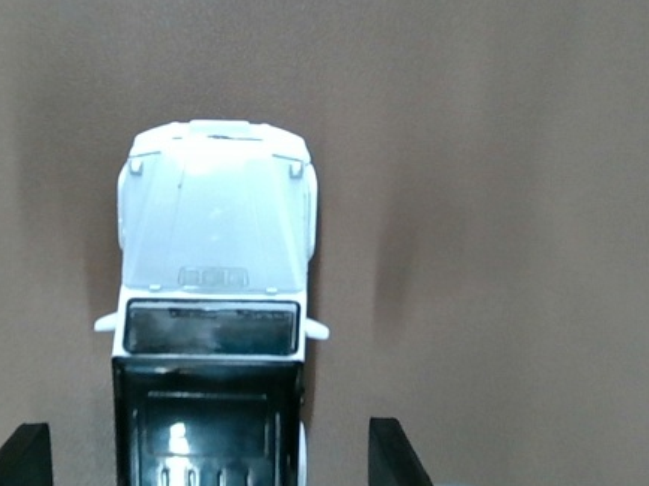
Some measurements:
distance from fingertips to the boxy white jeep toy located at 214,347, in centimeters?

From the fingertips, the distance to the boxy white jeep toy located at 214,347 comes to 4.7 cm.

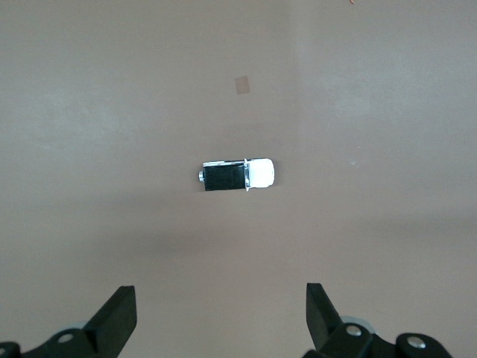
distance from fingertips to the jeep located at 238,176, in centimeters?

From the fingertips, the distance to the jeep located at 238,176 comes to 34.3 cm.

